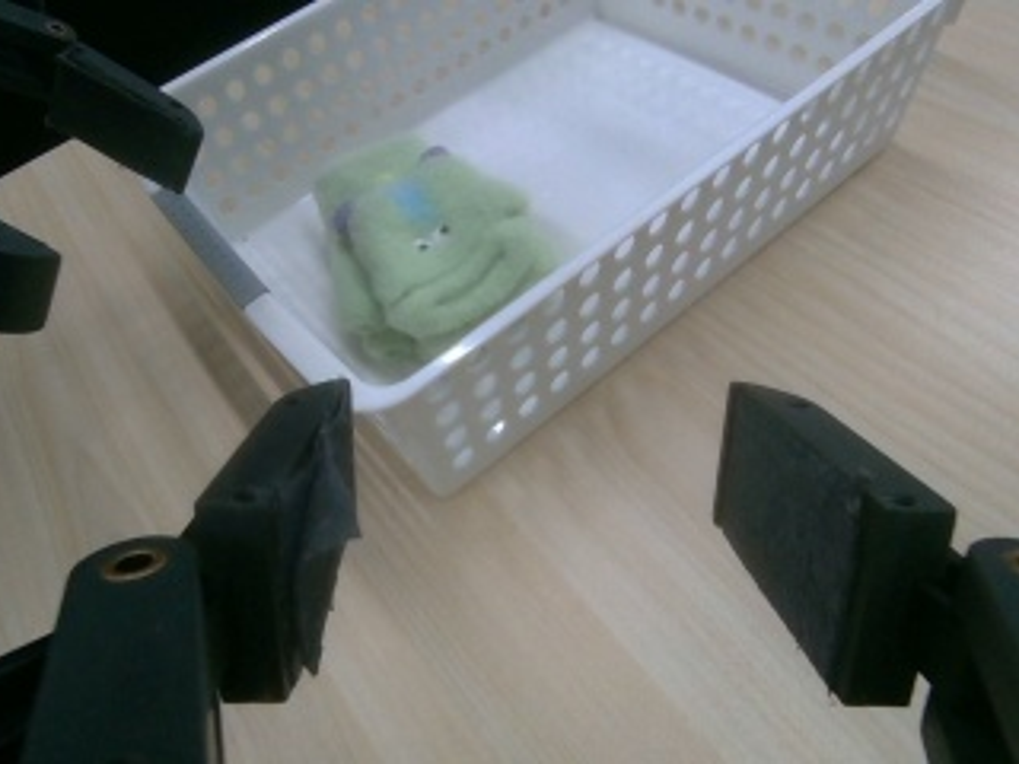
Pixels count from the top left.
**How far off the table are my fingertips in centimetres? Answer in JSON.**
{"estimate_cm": 13.7}

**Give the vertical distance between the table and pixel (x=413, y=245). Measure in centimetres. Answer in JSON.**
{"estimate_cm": 4.3}

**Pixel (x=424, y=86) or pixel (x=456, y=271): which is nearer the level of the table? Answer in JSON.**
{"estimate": "pixel (x=424, y=86)"}

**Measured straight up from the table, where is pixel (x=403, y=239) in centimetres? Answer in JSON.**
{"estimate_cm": 4.6}

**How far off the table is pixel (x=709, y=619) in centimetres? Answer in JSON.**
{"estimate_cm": 0.0}

